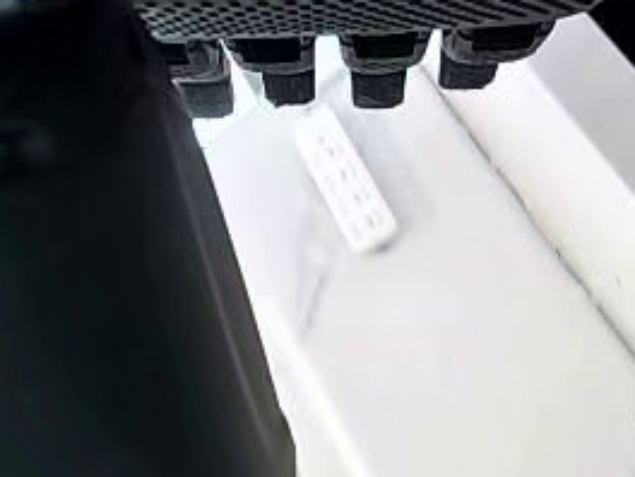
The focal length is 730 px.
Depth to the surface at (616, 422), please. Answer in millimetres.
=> 784
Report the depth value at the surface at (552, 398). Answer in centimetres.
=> 81.8
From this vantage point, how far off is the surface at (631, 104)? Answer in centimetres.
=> 36.1
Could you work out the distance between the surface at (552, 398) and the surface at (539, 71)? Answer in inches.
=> 20.9
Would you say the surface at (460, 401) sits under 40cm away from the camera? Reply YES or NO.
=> NO.
